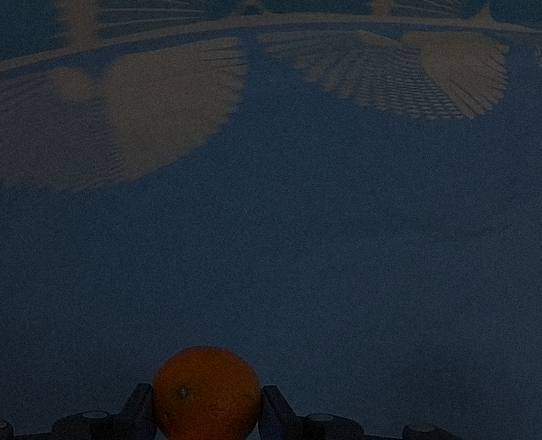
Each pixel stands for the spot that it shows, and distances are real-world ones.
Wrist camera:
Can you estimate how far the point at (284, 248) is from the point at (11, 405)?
0.207 m
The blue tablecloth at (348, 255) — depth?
0.314 m
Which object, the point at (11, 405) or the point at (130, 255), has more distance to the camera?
the point at (130, 255)
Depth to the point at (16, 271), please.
0.293 m
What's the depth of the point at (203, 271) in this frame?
0.301 m
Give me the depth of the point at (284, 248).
0.314 m
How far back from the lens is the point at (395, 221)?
0.331 m
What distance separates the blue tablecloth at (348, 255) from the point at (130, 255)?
0.149 m
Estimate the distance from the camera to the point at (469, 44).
0.478 m
